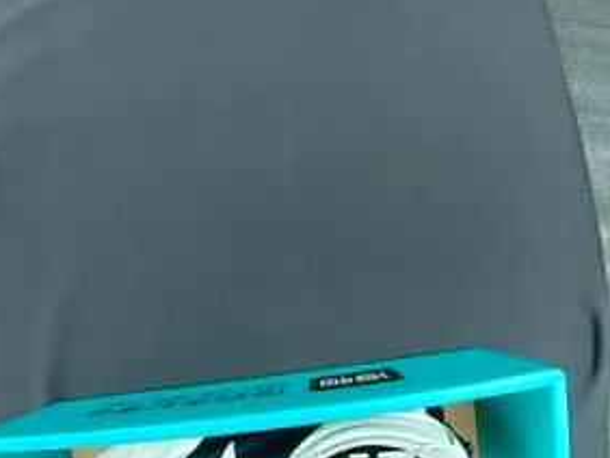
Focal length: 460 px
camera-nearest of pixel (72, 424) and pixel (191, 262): Pixel (72, 424).
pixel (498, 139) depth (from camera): 36.8 centimeters.
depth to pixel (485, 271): 34.6 centimeters.
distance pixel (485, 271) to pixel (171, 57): 33.7 centimeters.
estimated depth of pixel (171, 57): 39.3 centimeters.
